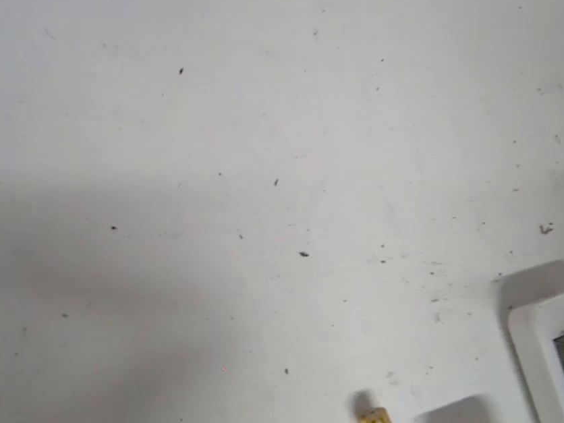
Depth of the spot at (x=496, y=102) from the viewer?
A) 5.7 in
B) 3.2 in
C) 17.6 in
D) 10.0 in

D) 10.0 in

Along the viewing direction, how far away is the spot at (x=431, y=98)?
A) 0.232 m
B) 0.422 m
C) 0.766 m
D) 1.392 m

A) 0.232 m

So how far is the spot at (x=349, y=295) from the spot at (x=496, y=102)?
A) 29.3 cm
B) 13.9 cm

B) 13.9 cm

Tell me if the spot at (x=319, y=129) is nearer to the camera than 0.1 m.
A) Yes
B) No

B) No

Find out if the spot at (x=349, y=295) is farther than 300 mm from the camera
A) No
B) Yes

A) No

